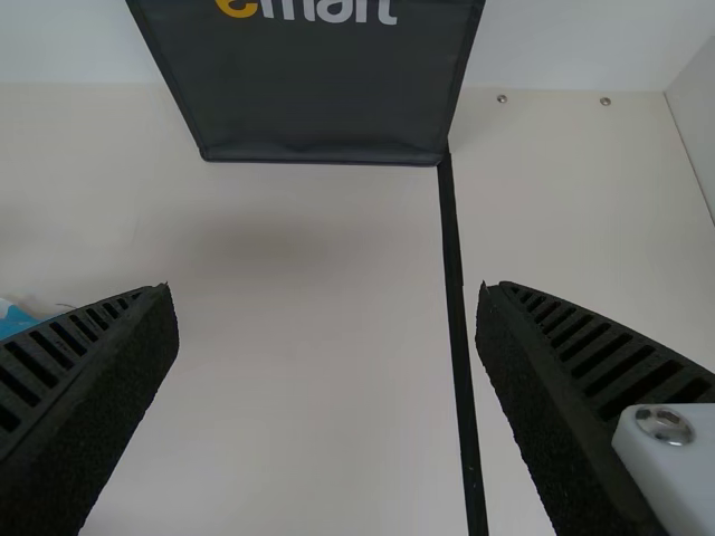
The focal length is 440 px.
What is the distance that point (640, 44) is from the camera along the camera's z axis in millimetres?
546

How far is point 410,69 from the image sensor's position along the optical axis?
1.384 ft

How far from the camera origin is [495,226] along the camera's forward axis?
51.0cm

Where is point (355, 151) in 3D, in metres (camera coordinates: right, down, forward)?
(-0.003, -0.138, 0.523)

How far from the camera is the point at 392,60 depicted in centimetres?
41.3

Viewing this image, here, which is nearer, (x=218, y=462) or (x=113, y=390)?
(x=113, y=390)

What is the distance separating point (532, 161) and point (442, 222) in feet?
0.501

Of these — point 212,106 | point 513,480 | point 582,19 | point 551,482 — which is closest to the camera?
point 551,482

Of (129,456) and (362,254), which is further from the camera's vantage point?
(362,254)

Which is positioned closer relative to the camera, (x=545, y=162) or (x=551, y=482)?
(x=551, y=482)

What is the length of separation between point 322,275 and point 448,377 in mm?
169

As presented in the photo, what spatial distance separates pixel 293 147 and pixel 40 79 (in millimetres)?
369

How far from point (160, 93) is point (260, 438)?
463 mm

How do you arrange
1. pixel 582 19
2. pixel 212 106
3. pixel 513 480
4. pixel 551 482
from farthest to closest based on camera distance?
1. pixel 582 19
2. pixel 212 106
3. pixel 513 480
4. pixel 551 482

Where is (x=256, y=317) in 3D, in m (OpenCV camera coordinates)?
(-0.106, 0.052, 0.455)

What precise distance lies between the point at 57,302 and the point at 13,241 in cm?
9.8

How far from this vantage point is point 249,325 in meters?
0.451

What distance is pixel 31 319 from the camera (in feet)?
1.443

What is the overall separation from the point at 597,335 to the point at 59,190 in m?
0.595

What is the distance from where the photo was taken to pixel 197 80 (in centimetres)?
43.4

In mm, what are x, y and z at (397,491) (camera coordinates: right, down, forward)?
(35, 201, 390)

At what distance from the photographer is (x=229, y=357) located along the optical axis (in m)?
0.436

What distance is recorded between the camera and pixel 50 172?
1.718 ft
